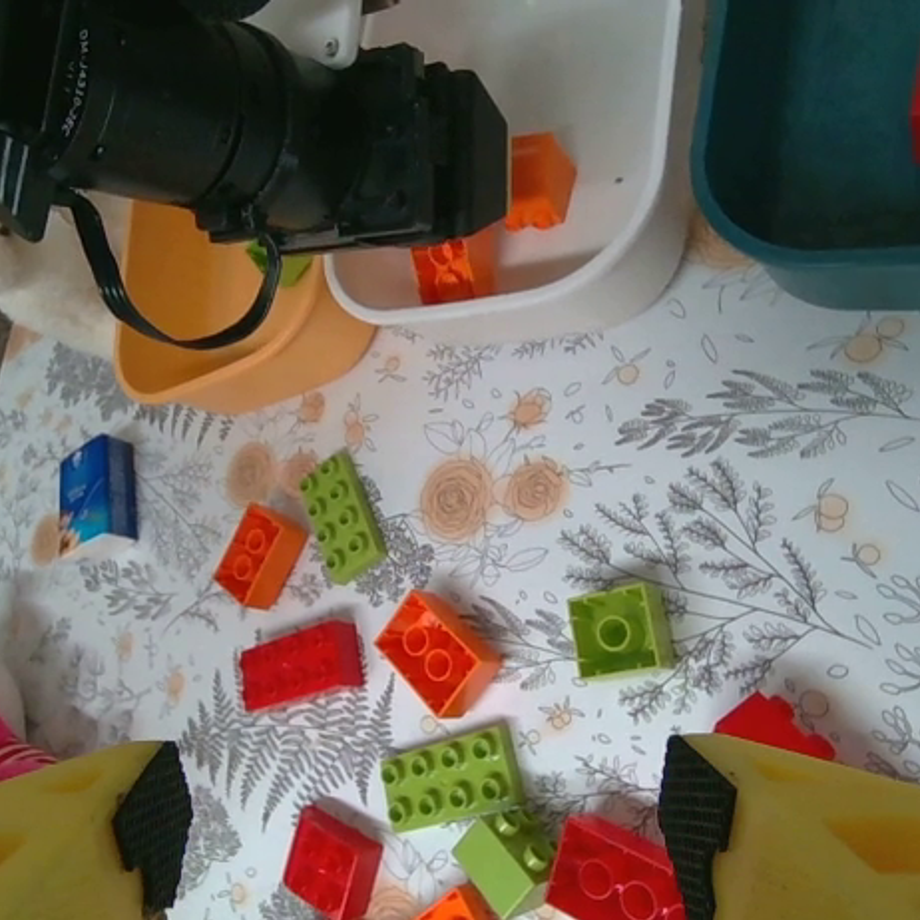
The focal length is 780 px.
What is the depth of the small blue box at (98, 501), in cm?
51.6
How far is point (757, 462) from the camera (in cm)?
29.5
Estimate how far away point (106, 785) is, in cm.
7.7
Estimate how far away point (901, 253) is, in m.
0.22
